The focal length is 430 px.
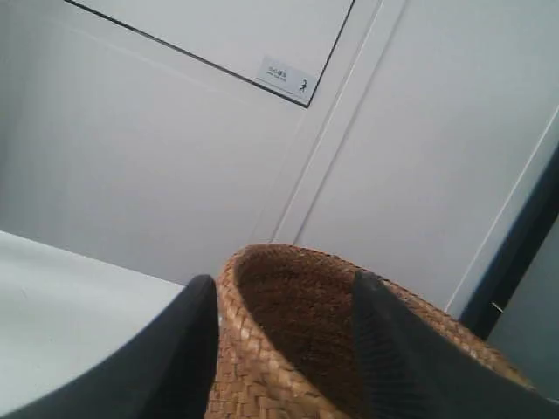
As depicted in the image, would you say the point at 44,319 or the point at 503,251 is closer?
the point at 44,319

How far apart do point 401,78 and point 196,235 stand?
2.181 feet

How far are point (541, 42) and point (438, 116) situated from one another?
0.316m

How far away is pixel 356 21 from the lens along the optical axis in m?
1.054

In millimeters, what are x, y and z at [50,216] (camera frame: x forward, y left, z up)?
(1102, 578, -68)

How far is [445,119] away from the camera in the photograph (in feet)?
3.709

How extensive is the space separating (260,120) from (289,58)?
0.166m

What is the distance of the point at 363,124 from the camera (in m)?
1.113

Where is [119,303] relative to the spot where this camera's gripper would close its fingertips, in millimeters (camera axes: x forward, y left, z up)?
(528, 239, -138)

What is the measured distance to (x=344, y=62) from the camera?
107.4cm

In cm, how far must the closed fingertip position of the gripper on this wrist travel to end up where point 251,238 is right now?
103.9

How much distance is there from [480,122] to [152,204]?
88.5 cm

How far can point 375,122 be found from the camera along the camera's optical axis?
111.4cm

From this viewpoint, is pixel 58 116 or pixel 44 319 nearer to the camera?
pixel 44 319

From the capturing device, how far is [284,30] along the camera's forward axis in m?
1.046

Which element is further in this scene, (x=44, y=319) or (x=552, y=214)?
(x=552, y=214)

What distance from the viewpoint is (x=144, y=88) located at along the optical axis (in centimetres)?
105.1

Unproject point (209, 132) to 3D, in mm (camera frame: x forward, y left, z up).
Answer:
(1083, 173, 146)

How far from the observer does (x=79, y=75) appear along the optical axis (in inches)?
40.70

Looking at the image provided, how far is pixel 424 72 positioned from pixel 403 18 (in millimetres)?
142

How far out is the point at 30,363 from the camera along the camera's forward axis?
46.3cm

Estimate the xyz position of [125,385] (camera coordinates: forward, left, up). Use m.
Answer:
(0.068, 0.024, -0.031)

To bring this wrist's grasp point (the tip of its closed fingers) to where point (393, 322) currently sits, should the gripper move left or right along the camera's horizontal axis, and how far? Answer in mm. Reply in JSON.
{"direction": "right", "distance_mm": 24}

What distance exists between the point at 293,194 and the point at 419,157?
1.151ft

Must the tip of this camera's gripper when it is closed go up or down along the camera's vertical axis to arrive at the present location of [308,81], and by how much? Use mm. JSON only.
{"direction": "up", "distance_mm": 303}
